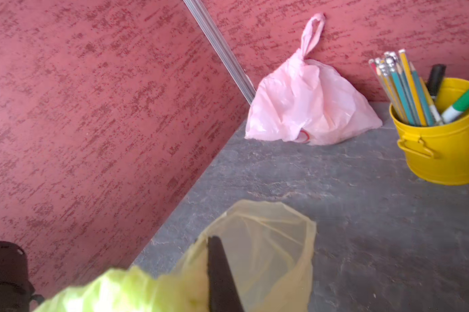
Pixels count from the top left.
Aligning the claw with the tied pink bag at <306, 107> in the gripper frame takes 7.9 inches to the right and 3.4 inches down.
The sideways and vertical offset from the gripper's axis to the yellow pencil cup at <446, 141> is 12.5 inches to the right and 2.6 inches down.
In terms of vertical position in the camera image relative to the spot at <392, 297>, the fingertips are further up.
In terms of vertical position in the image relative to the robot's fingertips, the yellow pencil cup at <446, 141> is further up.
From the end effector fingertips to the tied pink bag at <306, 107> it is 16.3 inches.
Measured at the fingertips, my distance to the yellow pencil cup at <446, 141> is 14.9 inches.
